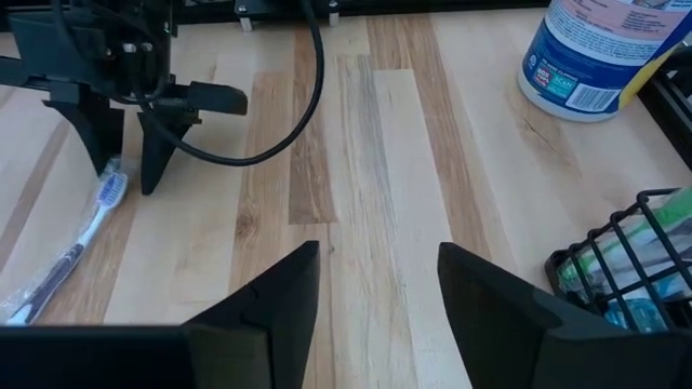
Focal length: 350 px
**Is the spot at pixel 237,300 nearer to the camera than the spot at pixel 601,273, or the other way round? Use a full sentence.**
Of the spot at pixel 601,273 and the spot at pixel 237,300, the camera is closer to the spot at pixel 237,300.

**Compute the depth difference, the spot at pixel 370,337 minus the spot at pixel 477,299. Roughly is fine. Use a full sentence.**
The extra depth of the spot at pixel 370,337 over the spot at pixel 477,299 is 163 mm.

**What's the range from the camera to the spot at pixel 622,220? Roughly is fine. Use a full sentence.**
The range from the camera to the spot at pixel 622,220 is 201 mm.

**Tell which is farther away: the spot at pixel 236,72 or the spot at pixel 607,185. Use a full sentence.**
When the spot at pixel 236,72 and the spot at pixel 607,185 are compared by camera distance, the farther is the spot at pixel 236,72.

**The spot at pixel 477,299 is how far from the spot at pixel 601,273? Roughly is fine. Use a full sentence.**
Measured in 3D, the distance from the spot at pixel 601,273 to the spot at pixel 477,299 is 193 mm.

